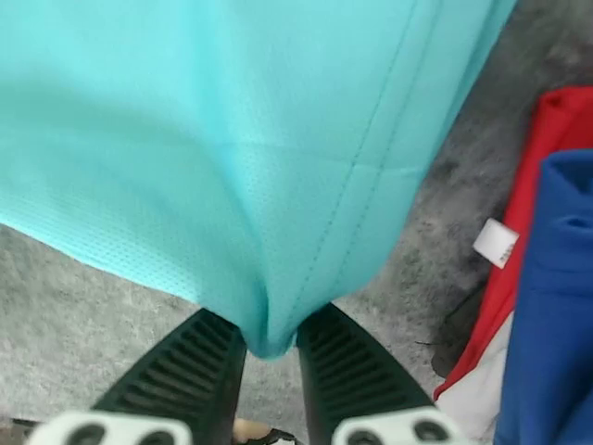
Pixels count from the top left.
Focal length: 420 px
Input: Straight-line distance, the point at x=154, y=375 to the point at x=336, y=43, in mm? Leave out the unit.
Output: 99
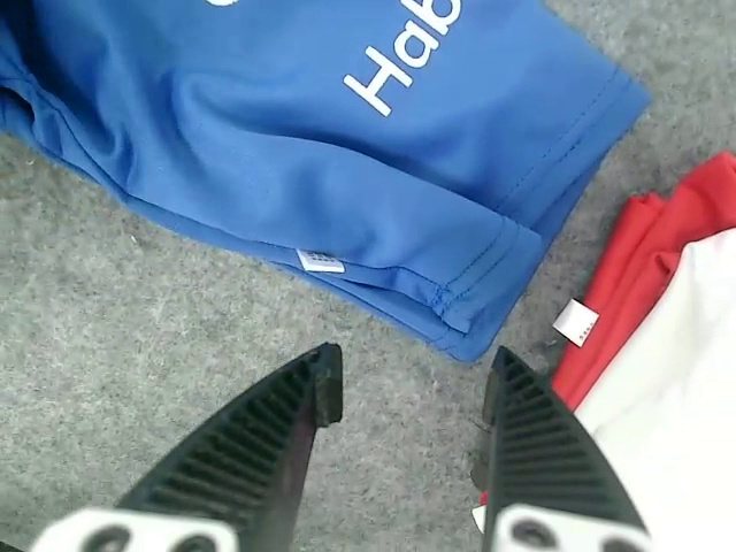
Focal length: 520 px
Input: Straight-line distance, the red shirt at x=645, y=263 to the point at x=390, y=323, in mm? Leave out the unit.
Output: 103
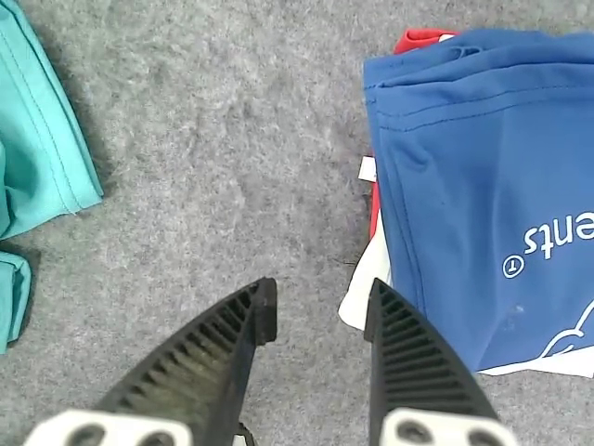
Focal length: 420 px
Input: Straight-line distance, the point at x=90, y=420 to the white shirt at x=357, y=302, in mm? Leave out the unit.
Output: 170
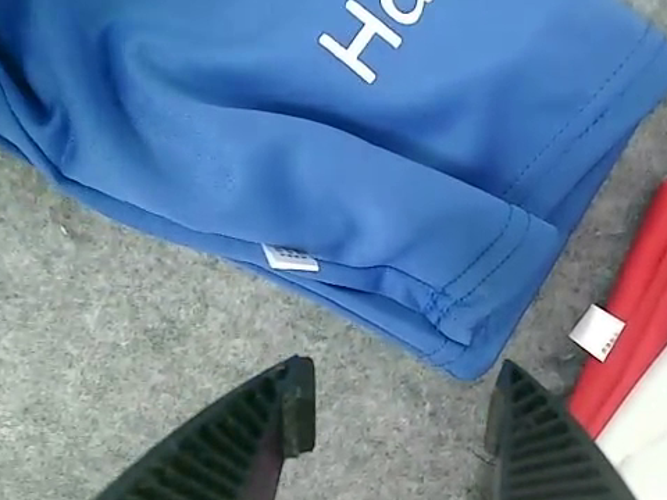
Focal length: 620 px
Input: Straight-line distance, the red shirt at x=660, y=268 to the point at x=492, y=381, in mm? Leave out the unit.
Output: 69
